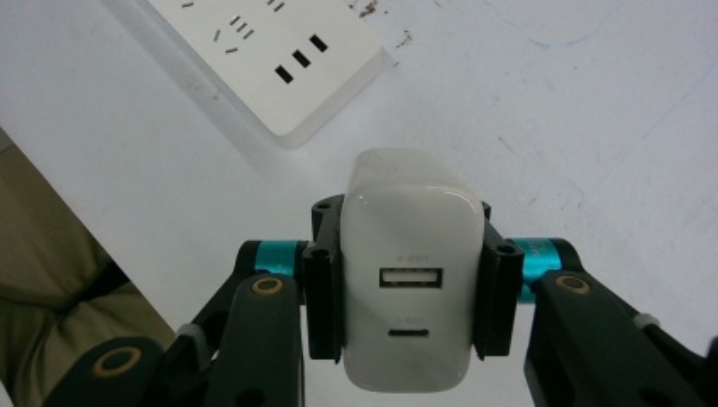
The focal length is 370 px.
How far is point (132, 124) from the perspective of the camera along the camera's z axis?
250 mm

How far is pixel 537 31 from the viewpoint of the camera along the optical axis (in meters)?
0.248

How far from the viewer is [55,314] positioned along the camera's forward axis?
0.412 metres

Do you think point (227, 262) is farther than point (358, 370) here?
Yes

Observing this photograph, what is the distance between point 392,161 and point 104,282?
1.535 ft

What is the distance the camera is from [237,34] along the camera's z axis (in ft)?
0.730

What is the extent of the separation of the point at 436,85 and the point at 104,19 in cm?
23.6

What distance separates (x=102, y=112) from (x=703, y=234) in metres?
0.402

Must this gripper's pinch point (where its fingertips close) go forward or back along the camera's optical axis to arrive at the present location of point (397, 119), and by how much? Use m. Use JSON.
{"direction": "forward", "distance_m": 0.132}

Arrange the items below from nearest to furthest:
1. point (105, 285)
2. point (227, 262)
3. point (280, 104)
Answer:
point (280, 104), point (227, 262), point (105, 285)

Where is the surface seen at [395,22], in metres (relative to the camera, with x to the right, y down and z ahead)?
(0.025, -0.123, 0.251)

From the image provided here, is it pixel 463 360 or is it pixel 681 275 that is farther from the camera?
pixel 681 275

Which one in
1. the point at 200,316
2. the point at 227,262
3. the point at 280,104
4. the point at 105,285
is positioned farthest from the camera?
the point at 105,285

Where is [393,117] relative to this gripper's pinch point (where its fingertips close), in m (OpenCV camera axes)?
(0.015, -0.063, 0.132)

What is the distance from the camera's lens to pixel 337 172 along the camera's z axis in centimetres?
24.2

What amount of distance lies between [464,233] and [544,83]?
21.4cm

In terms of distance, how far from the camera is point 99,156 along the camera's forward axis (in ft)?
0.813

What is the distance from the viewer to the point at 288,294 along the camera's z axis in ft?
0.224

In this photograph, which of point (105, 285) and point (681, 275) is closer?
point (681, 275)

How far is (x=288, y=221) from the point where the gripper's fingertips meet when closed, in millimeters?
138

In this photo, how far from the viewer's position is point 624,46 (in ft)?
0.804

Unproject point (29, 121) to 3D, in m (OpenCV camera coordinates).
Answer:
(-0.225, -0.056, 0.250)

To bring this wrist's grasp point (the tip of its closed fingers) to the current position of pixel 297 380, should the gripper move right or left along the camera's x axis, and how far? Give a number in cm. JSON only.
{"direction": "left", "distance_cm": 1.7}

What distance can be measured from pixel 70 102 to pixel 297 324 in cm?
28.2

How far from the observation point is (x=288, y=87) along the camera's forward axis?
215mm

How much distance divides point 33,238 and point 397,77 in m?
0.412

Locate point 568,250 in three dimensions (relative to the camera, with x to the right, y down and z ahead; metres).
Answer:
(0.049, 0.011, 0.085)
